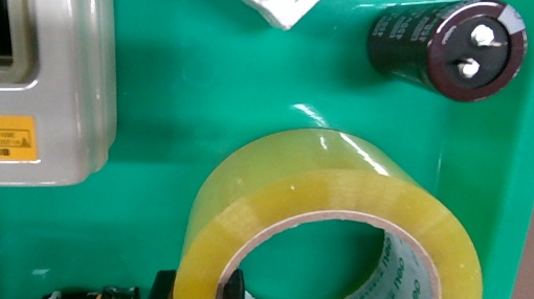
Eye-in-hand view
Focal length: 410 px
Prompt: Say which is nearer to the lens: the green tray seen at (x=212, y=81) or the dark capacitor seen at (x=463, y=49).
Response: dark capacitor

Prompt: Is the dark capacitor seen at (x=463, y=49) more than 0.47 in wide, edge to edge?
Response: yes

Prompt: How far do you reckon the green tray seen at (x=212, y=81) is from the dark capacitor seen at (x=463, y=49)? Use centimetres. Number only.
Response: 9.0

